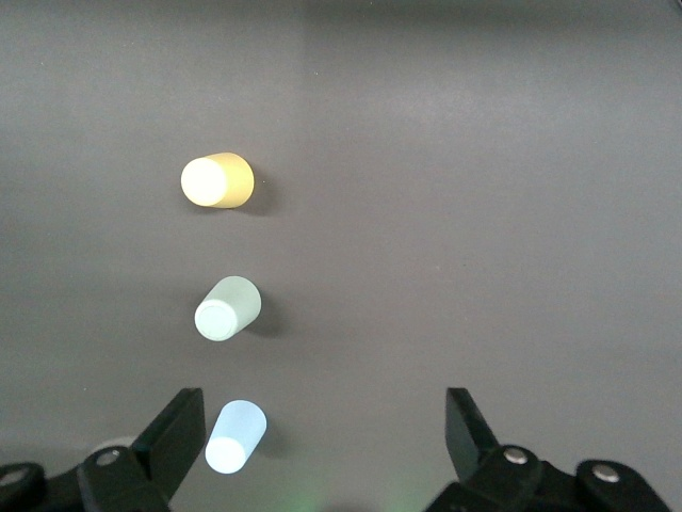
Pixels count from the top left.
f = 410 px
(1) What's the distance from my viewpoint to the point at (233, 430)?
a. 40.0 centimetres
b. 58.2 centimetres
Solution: b
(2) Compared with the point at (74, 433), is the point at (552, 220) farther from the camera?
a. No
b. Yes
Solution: a
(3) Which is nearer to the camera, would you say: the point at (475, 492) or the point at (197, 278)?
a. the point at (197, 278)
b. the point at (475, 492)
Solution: b
